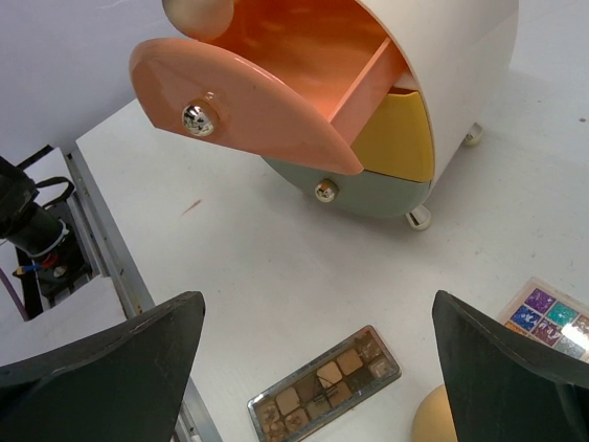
Q: Does aligning the hand with the brown palette near (x=359, y=367) involve moving right?
A: Yes.
Q: tool tip to the small colourful palette near (x=545, y=314), distance please
(Unit: centimetres) Round it.
A: 25
Q: Guess how far the brown palette near (x=359, y=367) is from the lens. (Unit: centimetres) Round it.
A: 35
